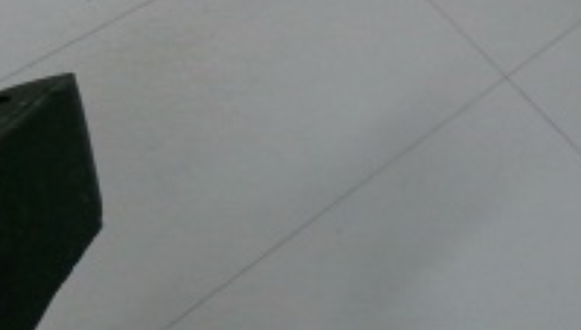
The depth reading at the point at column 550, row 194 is 19 cm.
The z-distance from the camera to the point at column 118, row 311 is 18 cm.
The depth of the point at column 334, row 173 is 19 cm.
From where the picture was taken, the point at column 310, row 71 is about 21 cm away.
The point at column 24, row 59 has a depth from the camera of 21 cm.
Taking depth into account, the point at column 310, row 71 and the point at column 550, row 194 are 9 cm apart.
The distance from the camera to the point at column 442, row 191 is 19 cm.
